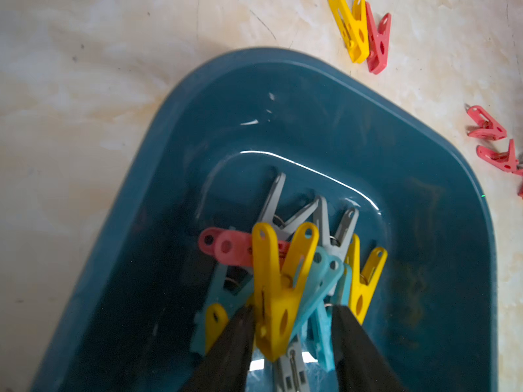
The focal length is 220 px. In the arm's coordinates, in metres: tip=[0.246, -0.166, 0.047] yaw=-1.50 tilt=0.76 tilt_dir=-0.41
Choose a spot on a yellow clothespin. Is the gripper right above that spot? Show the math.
Yellow clothespin: at (278, 293)
Spot straight below the gripper: (291, 318)
Gap right in the image ~ -0.009 m
Gap up in the image ~ 0.012 m
Image right, in the arm's axes = (cos(yaw), sin(yaw)) = (cos(-1.50), sin(-1.50)) = (0.071, -0.997)
Image up, in the arm's axes = (-sin(yaw), cos(yaw)) = (0.997, 0.071)
Move = gap right * image right + gap up * image up = -0.009 * (0.071, -0.997) + 0.012 * (0.997, 0.071) = (0.011, 0.010) m
New position = tip + move = (0.246, -0.166) + (0.011, 0.010) = (0.257, -0.156) m
Distance to move = sqrt(0.011**2 + 0.010**2) = 0.015 m
Lined up (within 0.02 m)? 0.015 < 0.02, so yes
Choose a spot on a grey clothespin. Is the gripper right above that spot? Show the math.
Grey clothespin: at (285, 230)
Spot straight below the gripper: (291, 318)
Gap right in the image ~ 0.006 m, after correcting for the viewing angle (in raw pixels, the point is left of the landing spot)
Gap up in the image ~ 0.036 m
Image right, in the arm's axes = (cos(yaw), sin(yaw)) = (cos(-1.50), sin(-1.50)) = (0.071, -0.997)
Image up, in the arm's axes = (-sin(yaw), cos(yaw)) = (0.997, 0.071)
Move = gap right * image right + gap up * image up = 0.006 * (0.071, -0.997) + 0.036 * (0.997, 0.071) = (0.036, -0.003) m
New position = tip + move = (0.246, -0.166) + (0.036, -0.003) = (0.282, -0.169) m
Distance to move = sqrt(0.036**2 + (-0.003)**2) = 0.036 m
Lined up (within 0.02 m)? 0.036 >= 0.02, so no
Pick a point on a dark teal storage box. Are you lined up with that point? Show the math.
Dark teal storage box: at (265, 113)
Spot straight below the gripper: (291, 318)
Gap right in the image ~ -0.014 m
Gap up in the image ~ 0.087 m
Image right, in the arm's axes = (cos(yaw), sin(yaw)) = (cos(-1.50), sin(-1.50)) = (0.071, -0.997)
Image up, in the arm's axes = (-sin(yaw), cos(yaw)) = (0.997, 0.071)
Move = gap right * image right + gap up * image up = -0.014 * (0.071, -0.997) + 0.087 * (0.997, 0.071) = (0.086, 0.020) m
New position = tip + move = (0.246, -0.166) + (0.086, 0.020) = (0.332, -0.146) m
Distance to move = sqrt(0.086**2 + 0.020**2) = 0.088 m
Lined up (within 0.02 m)? 0.088 >= 0.02, so no
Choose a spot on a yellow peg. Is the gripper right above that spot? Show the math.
Yellow peg: at (365, 279)
Spot straight below the gripper: (291, 318)
Gap right in the image ~ 0.066 m
Gap up in the image ~ 0.006 m
Image right, in the arm's axes = (cos(yaw), sin(yaw)) = (cos(-1.50), sin(-1.50)) = (0.071, -0.997)
Image up, in the arm's axes = (-sin(yaw), cos(yaw)) = (0.997, 0.071)
Move = gap right * image right + gap up * image up = 0.066 * (0.071, -0.997) + 0.006 * (0.997, 0.071) = (0.011, -0.065) m
New position = tip + move = (0.246, -0.166) + (0.011, -0.065) = (0.257, -0.231) m
Distance to move = sqrt(0.011**2 + (-0.065)**2) = 0.066 m
Lined up (within 0.02 m)? 0.066 >= 0.02, so no
